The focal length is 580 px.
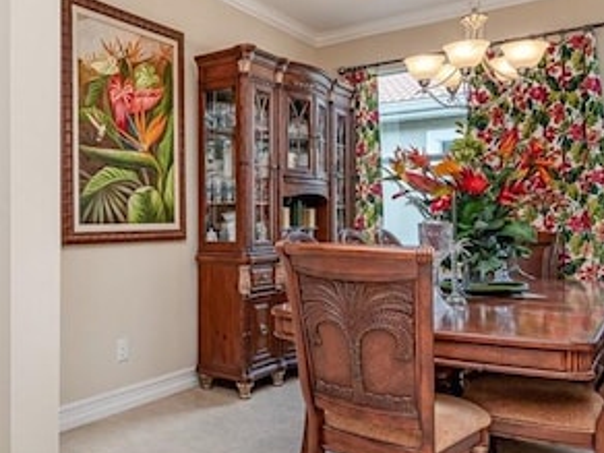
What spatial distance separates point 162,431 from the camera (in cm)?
291

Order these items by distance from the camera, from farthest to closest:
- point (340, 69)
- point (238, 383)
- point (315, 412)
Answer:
point (340, 69), point (238, 383), point (315, 412)

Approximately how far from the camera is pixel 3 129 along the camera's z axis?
75.2 inches

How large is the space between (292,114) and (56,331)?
2.53 metres

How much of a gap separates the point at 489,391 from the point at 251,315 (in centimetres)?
165

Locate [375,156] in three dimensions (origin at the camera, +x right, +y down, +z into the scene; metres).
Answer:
(0.54, -0.56, 4.85)

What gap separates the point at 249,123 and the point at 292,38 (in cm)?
154

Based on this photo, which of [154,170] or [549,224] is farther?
[549,224]

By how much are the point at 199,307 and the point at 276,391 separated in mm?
725

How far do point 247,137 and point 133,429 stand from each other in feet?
6.11

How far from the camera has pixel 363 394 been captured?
1.82 meters

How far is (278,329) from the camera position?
7.47ft

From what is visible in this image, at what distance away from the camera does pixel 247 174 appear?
368 cm

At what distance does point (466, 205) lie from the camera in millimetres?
2709

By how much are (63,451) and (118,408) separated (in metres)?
0.60

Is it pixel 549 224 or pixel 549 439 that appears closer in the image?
pixel 549 439

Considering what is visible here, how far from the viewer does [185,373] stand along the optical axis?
144 inches

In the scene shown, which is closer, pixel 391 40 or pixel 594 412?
pixel 594 412

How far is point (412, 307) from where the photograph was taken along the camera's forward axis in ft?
5.50

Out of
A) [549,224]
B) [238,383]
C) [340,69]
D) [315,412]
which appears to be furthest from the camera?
[340,69]

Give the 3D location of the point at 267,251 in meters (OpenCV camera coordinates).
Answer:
(-0.25, 0.16, 3.79)

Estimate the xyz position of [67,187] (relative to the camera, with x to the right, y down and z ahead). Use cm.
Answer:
(-123, -20, 285)

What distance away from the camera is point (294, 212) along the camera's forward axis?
4.34 m
